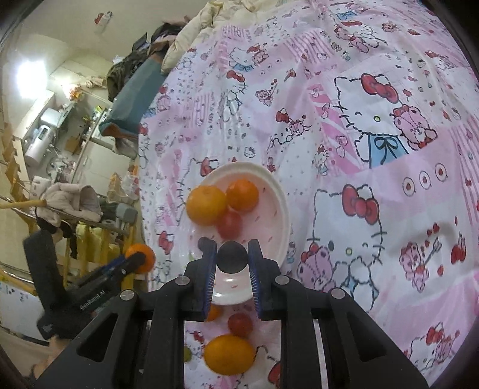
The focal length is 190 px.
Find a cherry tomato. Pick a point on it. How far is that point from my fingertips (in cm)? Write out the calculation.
Where the fingertips would meet: at (233, 250), depth ~ 12.9 cm
Cherry tomato: at (228, 226), depth ~ 24.4 cm
Ahead = object depth - fingertip depth = 24.4 - 12.9 = 11.5 cm
Right of the fingertips ~ -0.6 cm
Down from the fingertips ~ -0.1 cm
Straight-line distance = sqrt(ahead**2 + right**2 + down**2) = sqrt(11.5**2 + (-0.6)**2 + (-0.1)**2) = 11.5 cm
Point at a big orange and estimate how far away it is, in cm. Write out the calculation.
Location: (207, 206)
Edge pixels: (206, 185), (206, 225)
Size in the image = 225 - 185 = 40 px
Real size ~ 5.7 cm
Distance from the camera = focal length * real size / size in the image = 190 * 5.7 / 40 = 27.1 cm
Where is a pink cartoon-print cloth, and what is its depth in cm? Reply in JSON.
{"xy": [355, 100], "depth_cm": 16.8}
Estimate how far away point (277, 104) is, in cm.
25.8
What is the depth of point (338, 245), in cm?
15.3
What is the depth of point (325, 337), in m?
0.053
